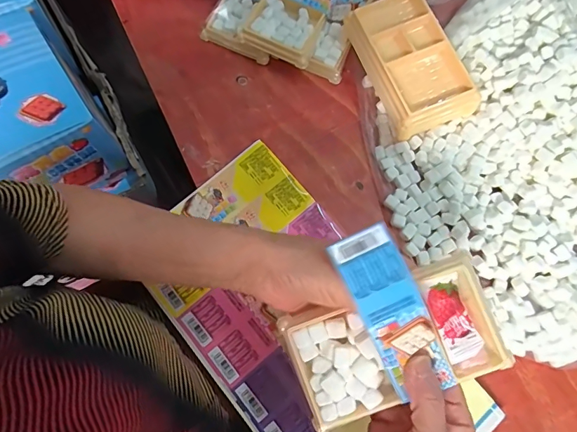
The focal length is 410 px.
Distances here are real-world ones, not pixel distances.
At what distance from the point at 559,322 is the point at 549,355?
32 mm

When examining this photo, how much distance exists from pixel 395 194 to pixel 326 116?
0.358 ft

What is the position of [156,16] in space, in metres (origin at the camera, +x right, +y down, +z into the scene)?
(-0.148, -0.224, 0.457)

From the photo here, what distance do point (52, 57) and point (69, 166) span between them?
105mm

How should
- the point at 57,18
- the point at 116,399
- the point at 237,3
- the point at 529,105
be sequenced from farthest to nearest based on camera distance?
1. the point at 57,18
2. the point at 237,3
3. the point at 529,105
4. the point at 116,399

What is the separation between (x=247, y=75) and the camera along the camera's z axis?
0.44 metres

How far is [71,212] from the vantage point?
284 mm

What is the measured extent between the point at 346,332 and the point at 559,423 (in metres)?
0.24

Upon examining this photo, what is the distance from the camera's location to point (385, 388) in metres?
0.28

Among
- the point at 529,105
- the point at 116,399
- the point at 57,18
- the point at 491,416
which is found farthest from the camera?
the point at 57,18

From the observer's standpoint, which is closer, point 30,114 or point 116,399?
point 116,399

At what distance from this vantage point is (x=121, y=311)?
11.56 inches

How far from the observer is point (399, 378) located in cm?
26.3

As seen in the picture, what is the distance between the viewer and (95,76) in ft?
1.64

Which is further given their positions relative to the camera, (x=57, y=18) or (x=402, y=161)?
(x=57, y=18)

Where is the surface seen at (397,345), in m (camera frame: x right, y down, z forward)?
(0.068, 0.081, 0.254)

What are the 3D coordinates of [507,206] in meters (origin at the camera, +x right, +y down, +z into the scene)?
(0.211, -0.010, 0.388)

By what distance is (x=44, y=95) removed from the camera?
0.38 m

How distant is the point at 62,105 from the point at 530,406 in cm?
51.0

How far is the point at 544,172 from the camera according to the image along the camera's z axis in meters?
0.39

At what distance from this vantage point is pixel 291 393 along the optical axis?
360mm

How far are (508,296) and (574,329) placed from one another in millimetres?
67

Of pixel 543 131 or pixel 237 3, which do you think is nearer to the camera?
pixel 543 131
